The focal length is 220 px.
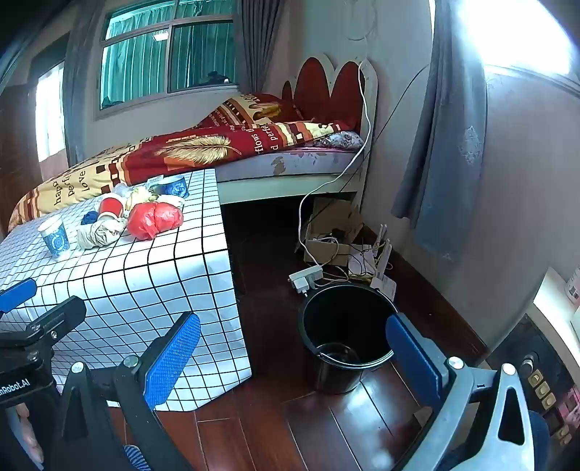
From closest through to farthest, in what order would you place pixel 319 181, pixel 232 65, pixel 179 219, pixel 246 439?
pixel 179 219 → pixel 246 439 → pixel 319 181 → pixel 232 65

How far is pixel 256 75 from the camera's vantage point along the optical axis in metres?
1.646

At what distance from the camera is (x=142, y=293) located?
0.959 ft

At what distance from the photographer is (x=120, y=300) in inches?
10.99

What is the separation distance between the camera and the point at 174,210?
349 mm

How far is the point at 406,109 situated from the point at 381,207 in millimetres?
495

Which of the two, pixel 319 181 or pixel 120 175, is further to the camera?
pixel 319 181

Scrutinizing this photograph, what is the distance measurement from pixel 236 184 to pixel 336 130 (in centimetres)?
50.3

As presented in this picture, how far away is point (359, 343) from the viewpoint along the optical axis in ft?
1.954

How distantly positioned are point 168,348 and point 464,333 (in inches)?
36.37

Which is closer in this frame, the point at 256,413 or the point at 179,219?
the point at 179,219

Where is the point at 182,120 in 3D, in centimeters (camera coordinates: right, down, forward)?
(-106.6, -125.9, 169.3)

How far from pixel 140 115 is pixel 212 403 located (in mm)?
2374

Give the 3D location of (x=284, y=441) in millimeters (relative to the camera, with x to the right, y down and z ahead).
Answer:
(-20, 480, 403)

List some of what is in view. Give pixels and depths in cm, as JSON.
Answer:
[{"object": "grey curtain", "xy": [442, 152], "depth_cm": 47.2}, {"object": "power strip", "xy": [306, 277], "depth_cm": 85.1}, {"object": "black bin", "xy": [346, 326], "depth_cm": 60.7}]

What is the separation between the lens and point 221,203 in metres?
0.870

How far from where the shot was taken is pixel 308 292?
85.1 centimetres

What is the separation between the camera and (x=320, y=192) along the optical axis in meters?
1.016
